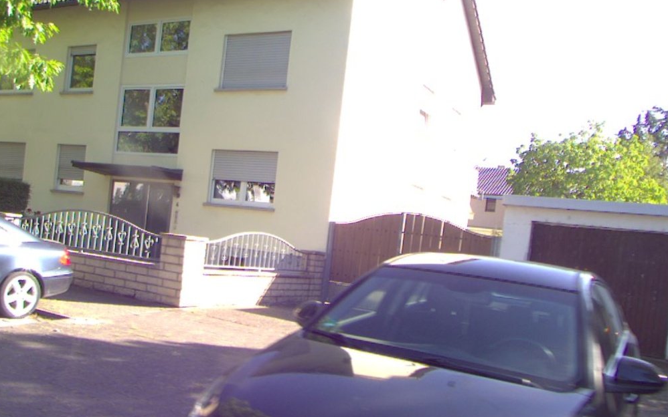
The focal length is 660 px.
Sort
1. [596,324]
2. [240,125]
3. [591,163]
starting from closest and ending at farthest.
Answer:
[596,324] → [240,125] → [591,163]

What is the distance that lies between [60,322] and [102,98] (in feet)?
38.0

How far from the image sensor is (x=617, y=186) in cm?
4526

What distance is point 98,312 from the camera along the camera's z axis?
30.3 ft

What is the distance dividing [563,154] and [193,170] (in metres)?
31.6

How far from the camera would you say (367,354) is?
326 cm

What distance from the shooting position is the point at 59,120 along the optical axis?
63.2 ft

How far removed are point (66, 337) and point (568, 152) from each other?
39717 millimetres

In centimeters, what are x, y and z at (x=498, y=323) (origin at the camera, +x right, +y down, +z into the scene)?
(128, 87, 522)

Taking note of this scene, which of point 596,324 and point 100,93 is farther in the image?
point 100,93

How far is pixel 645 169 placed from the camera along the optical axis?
49.9 meters

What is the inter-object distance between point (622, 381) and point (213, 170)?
14307mm

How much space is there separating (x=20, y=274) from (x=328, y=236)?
7513 mm

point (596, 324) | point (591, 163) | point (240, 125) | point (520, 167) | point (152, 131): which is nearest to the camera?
point (596, 324)

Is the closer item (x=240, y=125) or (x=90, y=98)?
(x=240, y=125)

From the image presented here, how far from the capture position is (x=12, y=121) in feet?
66.5

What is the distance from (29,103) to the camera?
1995 cm

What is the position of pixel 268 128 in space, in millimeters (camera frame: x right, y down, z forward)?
(-1593, -1822, 15879)

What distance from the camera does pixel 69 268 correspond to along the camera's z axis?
9.34 m

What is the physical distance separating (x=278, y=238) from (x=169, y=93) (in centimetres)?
810

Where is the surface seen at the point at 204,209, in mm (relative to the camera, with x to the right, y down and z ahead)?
(-3291, 34, 16543)

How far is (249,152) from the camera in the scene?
16.1 m

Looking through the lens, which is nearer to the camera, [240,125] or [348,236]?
[348,236]
